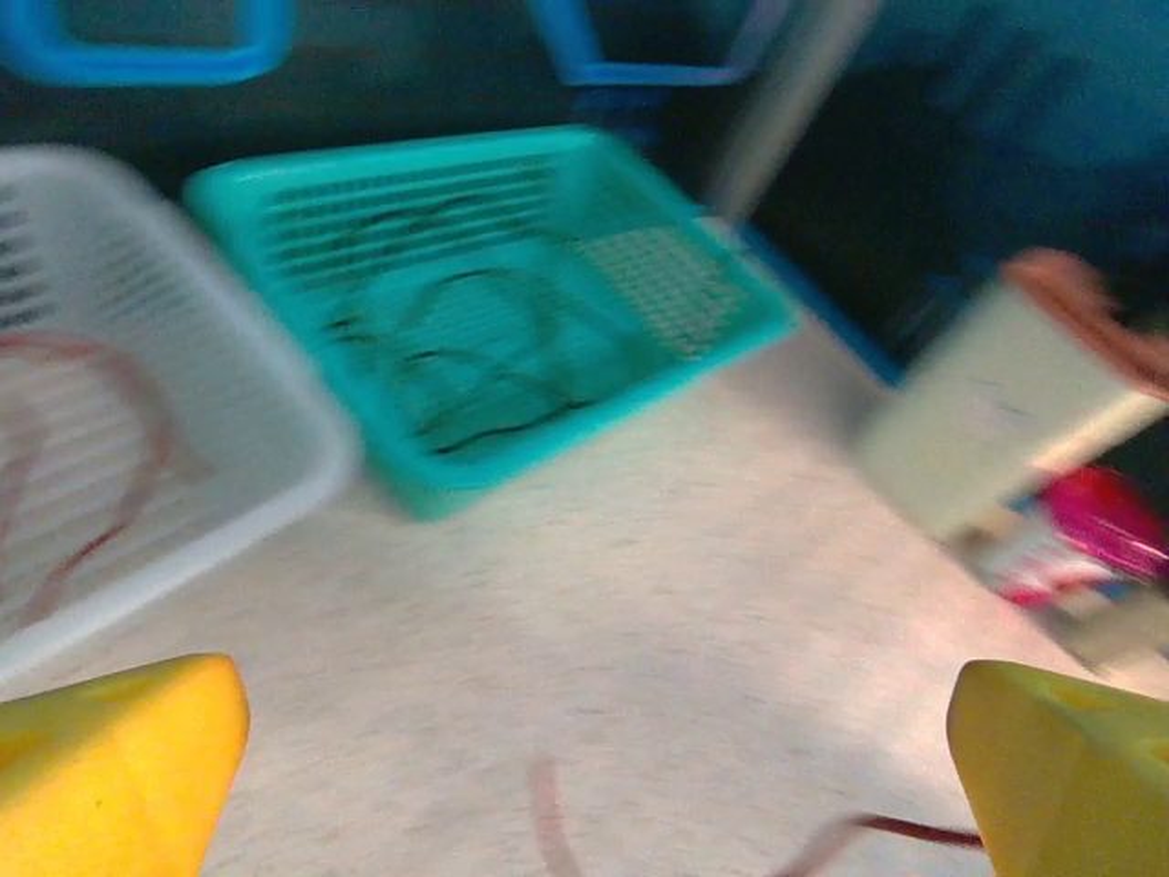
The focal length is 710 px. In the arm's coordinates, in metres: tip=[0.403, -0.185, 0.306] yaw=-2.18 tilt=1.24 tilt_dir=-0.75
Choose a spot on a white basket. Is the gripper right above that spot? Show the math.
White basket: pixel (103, 264)
Going straight down, the gripper lands: below the picture
Offset right in the picture ≈ -0.210 m
Offset up in the picture ≈ 0.295 m
Picture right, in the arm's axes = (cos(yaw), sin(yaw)) = (cos(-2.18), sin(-2.18)) = (-0.572, -0.820)
Picture up, in the arm's axes = (-sin(yaw), cos(yaw)) = (0.820, -0.572)
Move = offset right * picture right + offset up * picture up = -0.210 * (-0.572, -0.820) + 0.295 * (0.820, -0.572) = (0.362, 0.003) m
Target = tip + move = (0.403, -0.185) + (0.362, 0.003) = (0.765, -0.182) m
Length of the move = sqrt(0.362^2 + 0.003^2) = 0.362 m
Lined up (within 0.02 m)? 0.362 >= 0.02, so no
